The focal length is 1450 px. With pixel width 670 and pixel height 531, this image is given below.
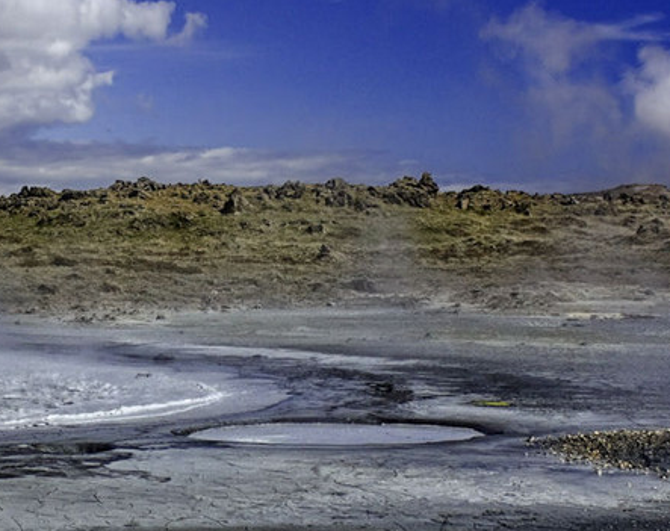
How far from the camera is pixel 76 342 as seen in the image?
80.6 ft

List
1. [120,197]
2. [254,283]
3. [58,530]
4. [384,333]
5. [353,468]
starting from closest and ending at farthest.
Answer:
[58,530], [353,468], [384,333], [254,283], [120,197]

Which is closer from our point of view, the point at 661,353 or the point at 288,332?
the point at 661,353

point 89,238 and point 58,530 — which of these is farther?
point 89,238

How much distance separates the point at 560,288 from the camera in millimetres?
37761

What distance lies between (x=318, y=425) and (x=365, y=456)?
6.56 feet

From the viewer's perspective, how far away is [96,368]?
19.1m

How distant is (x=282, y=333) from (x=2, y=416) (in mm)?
12920

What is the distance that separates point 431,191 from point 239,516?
4895cm

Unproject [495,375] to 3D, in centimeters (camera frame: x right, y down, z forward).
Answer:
(194, 134, 1762)

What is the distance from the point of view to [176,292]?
38.5 m

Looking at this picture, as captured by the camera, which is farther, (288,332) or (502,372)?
(288,332)

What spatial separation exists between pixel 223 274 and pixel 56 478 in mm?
30987

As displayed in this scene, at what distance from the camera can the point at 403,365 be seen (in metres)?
19.3

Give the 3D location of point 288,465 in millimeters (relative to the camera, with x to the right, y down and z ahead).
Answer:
(-350, 1492, 10752)

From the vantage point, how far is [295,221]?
49.1m

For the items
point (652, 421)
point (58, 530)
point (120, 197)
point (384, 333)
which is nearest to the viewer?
point (58, 530)

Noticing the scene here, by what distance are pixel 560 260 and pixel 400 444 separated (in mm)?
30907

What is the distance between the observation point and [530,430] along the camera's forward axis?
12659mm

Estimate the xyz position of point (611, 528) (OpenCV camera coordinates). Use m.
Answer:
(1.62, 1.54, 8.46)

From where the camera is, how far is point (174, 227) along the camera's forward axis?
48.2 meters

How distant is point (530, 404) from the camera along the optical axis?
14.6 metres

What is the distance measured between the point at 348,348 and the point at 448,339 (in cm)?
256
